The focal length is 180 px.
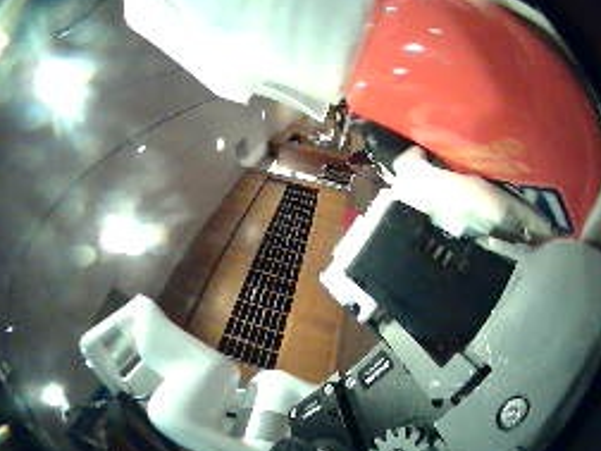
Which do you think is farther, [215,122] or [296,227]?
[296,227]

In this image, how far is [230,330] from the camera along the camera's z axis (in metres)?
2.402

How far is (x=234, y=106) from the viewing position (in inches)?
118.64

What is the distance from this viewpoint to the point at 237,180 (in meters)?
4.141

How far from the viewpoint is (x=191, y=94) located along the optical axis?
197.2cm

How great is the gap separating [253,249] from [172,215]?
1525 millimetres

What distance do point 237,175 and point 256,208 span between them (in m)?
0.973

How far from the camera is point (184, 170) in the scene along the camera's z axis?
245.1 cm

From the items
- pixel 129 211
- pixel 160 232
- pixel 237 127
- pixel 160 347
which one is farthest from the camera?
pixel 237 127

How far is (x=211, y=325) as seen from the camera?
2.341 metres

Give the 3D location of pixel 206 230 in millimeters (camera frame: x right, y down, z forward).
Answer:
(-1858, 86, 3342)

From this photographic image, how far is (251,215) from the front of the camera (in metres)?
3.805

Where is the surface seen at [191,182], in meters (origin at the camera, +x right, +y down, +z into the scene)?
(-1.793, -0.725, 2.701)

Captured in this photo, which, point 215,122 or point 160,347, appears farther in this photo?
point 215,122

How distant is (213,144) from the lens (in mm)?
2903

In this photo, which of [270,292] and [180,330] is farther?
[270,292]

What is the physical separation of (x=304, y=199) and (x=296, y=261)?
5.411 ft

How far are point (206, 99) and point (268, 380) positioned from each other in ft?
10.922

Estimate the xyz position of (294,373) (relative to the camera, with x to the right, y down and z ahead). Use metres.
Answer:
(-0.073, 2.101, 2.119)

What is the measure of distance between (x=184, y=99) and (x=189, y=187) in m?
1.377

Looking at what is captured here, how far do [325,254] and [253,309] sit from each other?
161.0 centimetres

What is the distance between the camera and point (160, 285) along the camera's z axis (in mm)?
2434

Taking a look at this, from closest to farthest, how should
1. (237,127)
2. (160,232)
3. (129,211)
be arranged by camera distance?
(129,211) < (160,232) < (237,127)
